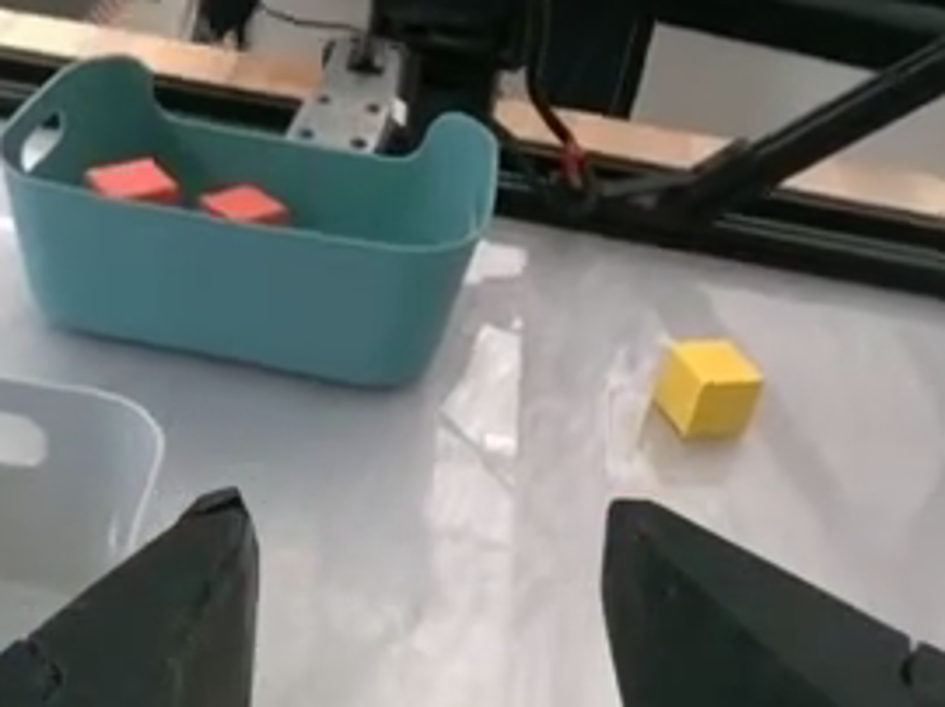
A grasp on the yellow block at (708, 376) requires a jaw opening of about 0.045 m.
From the lens, the red block at (131, 180) is about 0.501 m away.
The depth at the blue bin at (316, 299) is 0.464 m.
